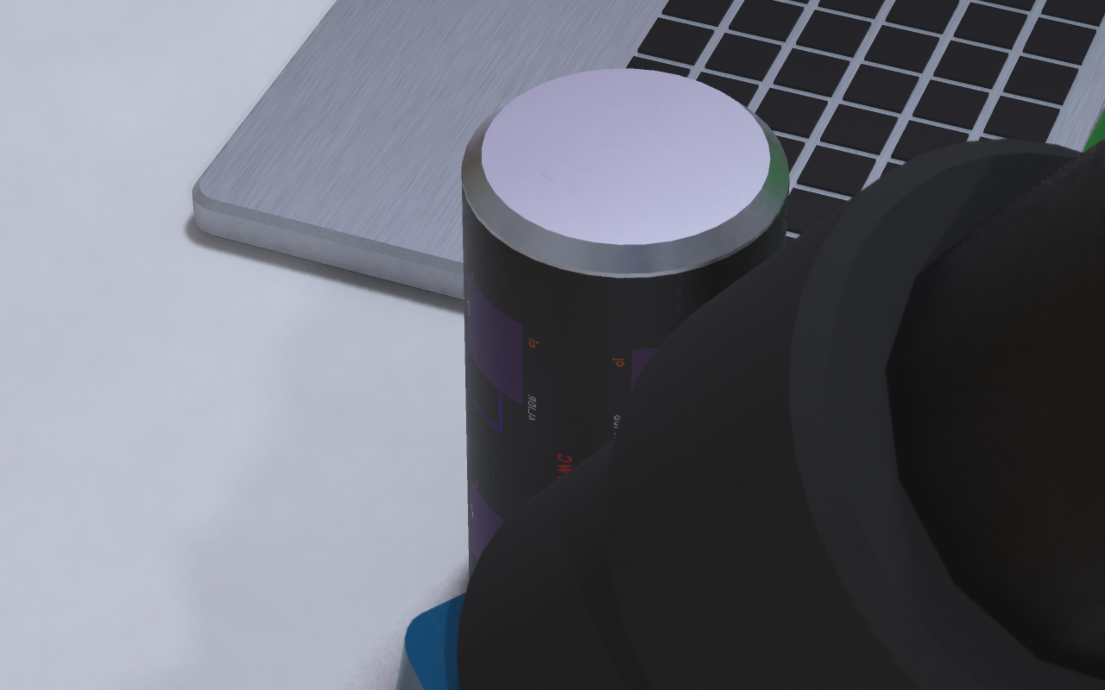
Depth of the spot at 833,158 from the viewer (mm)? 837mm
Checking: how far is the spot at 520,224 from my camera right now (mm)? 644mm
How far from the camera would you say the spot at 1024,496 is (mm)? 325mm
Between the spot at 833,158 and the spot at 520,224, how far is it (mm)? 210mm
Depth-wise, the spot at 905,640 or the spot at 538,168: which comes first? The spot at 905,640
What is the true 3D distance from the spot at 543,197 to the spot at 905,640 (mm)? 322mm
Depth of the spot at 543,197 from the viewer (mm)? 649mm
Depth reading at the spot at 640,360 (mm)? 652mm
